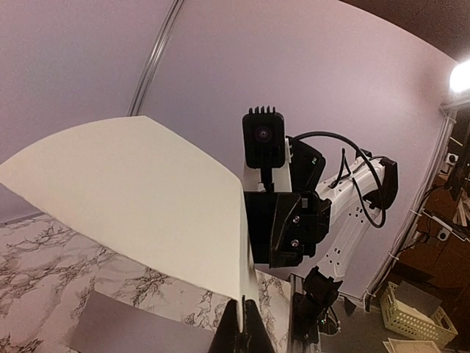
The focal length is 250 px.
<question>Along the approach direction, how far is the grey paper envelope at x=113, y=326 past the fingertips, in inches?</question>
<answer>The grey paper envelope at x=113, y=326: 5.1 in.</answer>
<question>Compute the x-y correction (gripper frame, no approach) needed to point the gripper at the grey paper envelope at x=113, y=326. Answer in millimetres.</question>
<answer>Move the gripper 205 mm to the left and 258 mm down.</answer>
